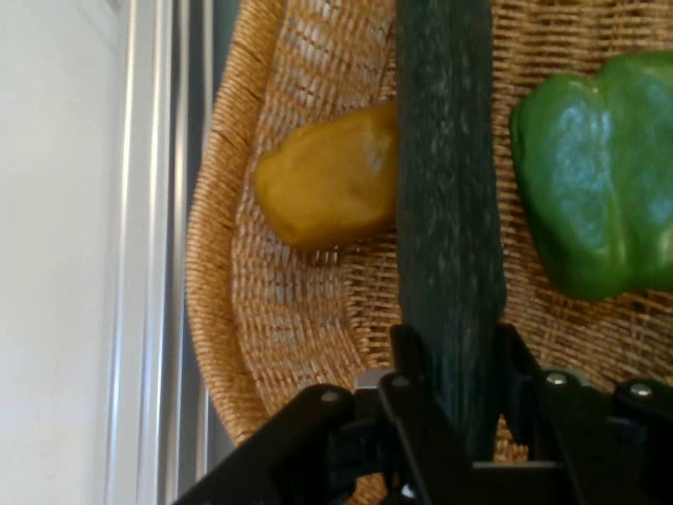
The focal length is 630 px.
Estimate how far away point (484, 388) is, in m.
0.166
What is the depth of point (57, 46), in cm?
50.4
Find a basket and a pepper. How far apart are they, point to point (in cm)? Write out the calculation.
Basket: at (264, 306), depth: about 31.7 cm
Pepper: at (599, 168), depth: about 21.4 cm
Gap across the image: about 13.6 cm
Depth gap = 31.7 - 21.4 = 10.3 cm
Distance = sqrt(gap across the image^2 + depth gap^2) = sqrt(13.6^2 + 10.3^2) = 17.1 cm
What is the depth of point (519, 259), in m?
0.284
